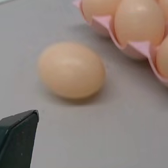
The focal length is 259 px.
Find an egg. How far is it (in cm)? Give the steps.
Position in the image: (72, 70)
Edges: (38, 70), (105, 70)
Apparent size = 105 − 38 = 67 px
Physical size ≈ 4.6 cm
Depth = focal length × physical size ÷ apparent size = 259 × 4.6 ÷ 67 = 17.8 cm
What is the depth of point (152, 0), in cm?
19.3
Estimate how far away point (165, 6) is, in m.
0.206
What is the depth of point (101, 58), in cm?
22.0
